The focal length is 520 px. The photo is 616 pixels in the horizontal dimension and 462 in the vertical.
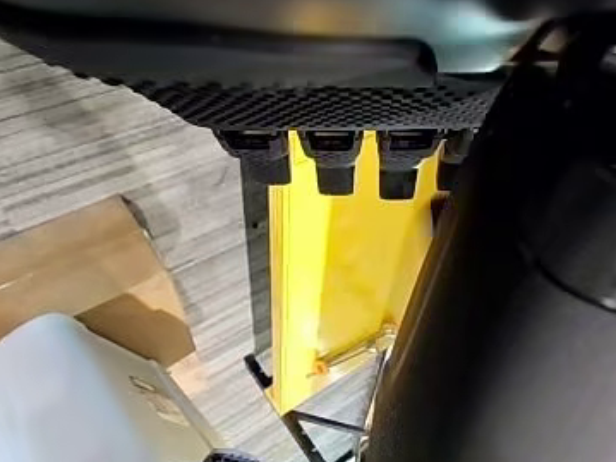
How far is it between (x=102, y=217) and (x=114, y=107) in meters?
0.181

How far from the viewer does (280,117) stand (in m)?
0.096

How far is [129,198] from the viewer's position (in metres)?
0.927

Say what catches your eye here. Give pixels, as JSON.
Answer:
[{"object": "pale plastic box", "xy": [57, 433]}]

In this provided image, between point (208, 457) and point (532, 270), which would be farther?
point (208, 457)

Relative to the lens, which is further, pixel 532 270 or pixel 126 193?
pixel 126 193

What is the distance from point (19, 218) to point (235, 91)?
87.5cm

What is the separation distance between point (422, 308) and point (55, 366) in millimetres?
748

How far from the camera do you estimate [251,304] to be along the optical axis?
1.389m

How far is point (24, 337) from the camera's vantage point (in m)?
0.759

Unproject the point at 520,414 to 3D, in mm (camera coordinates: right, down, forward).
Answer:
(24, 21, 55)

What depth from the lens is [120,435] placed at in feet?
2.036

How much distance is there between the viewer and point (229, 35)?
0.171ft

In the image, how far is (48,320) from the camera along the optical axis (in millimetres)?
760

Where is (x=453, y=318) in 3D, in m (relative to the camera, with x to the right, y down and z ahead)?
(0.017, 0.010, 0.059)

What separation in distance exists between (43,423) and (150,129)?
437mm

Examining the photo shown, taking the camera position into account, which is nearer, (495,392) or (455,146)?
(495,392)

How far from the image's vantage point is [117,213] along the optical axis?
2.898 feet
